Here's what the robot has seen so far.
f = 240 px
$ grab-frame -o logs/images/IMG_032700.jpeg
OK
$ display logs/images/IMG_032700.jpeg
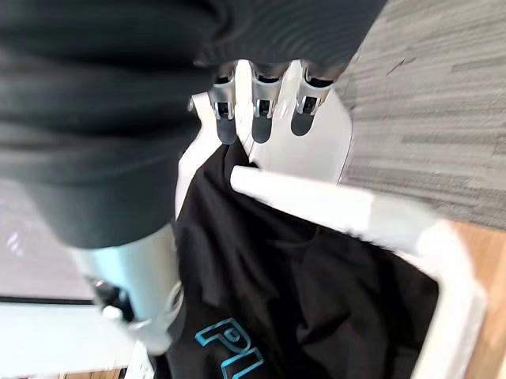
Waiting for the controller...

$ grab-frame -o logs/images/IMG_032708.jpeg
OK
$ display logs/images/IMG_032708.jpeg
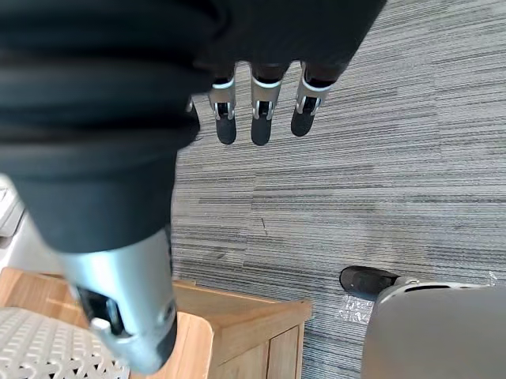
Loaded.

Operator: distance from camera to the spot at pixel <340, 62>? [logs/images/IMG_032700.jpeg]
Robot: About 7.5 centimetres.
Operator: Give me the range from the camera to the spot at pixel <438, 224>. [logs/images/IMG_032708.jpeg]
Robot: About 52.5 centimetres.
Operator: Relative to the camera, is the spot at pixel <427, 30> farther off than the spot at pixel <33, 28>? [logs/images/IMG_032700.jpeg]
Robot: Yes.
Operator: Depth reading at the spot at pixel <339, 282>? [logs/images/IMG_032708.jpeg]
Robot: About 57.2 centimetres.
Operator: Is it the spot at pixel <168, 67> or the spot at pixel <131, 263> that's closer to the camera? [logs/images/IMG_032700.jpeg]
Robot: The spot at pixel <168, 67>.
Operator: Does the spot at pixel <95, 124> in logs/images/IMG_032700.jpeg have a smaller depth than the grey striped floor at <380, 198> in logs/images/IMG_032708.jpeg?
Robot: Yes.
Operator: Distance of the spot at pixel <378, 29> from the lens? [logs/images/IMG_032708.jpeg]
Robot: About 71.0 centimetres.
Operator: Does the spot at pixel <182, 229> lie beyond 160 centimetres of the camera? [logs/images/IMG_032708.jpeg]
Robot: No.
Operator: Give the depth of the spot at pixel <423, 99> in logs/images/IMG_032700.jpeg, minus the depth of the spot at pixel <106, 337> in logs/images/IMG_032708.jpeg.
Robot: 70.8 centimetres.
